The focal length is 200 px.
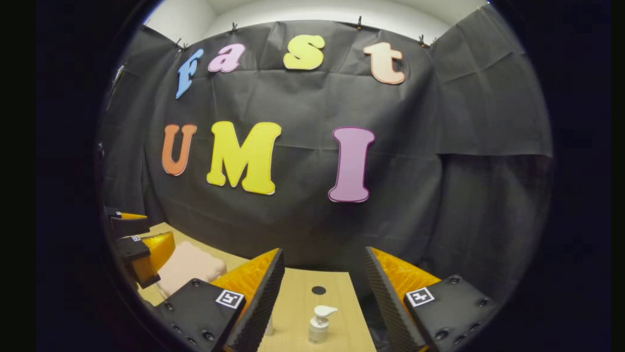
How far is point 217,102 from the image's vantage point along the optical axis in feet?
2.776

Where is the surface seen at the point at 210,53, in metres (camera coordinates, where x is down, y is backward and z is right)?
(-0.836, -0.847, -0.620)

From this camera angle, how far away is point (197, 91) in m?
0.875

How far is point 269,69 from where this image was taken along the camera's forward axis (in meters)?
0.807

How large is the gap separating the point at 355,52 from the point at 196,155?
0.988m

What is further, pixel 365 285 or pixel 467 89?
pixel 365 285

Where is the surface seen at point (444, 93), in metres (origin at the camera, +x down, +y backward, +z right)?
(-0.490, -0.764, 0.669)

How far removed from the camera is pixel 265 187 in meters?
0.813

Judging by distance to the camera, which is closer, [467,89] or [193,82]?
[467,89]

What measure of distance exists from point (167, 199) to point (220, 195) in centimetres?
44.4

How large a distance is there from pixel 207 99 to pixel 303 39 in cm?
61.3

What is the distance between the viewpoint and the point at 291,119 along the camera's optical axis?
0.795 meters

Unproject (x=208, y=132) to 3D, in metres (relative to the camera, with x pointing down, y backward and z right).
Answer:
(-0.250, -0.865, -0.520)

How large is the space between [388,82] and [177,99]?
118.2 cm

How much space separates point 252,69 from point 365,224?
38.78 inches

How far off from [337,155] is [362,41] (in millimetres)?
728

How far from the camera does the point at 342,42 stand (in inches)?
30.72

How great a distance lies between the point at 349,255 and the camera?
82.4cm

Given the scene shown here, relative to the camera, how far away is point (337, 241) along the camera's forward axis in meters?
0.823

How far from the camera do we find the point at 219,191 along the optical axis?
0.850 meters
